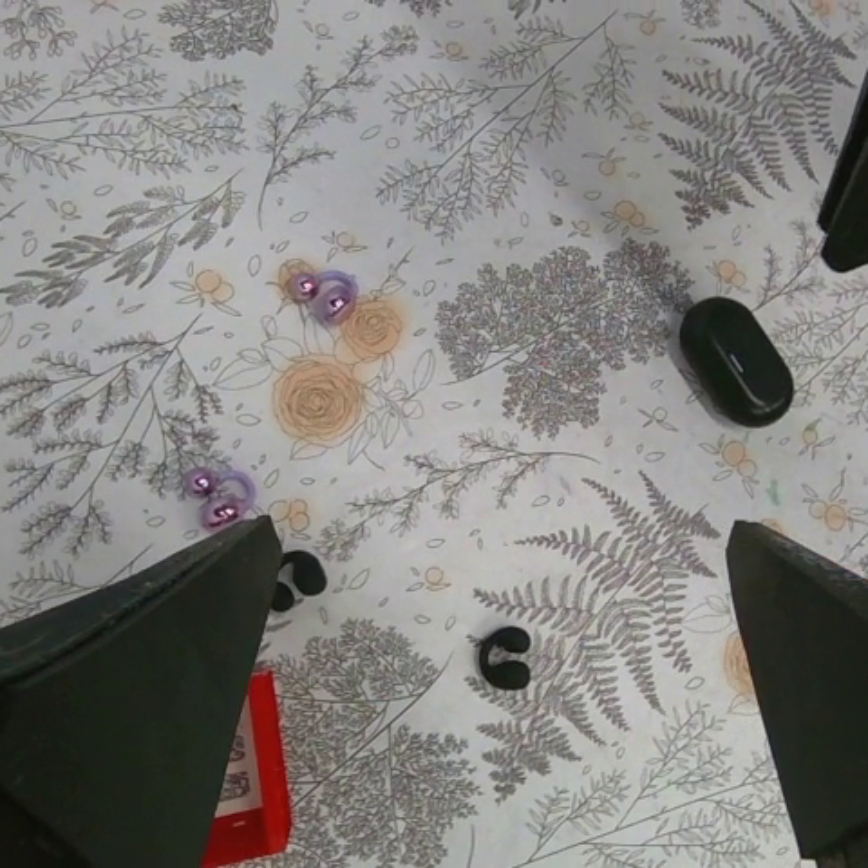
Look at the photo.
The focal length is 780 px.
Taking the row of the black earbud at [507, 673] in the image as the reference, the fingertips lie above it.
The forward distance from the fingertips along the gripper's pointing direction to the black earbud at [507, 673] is 0.056 m.
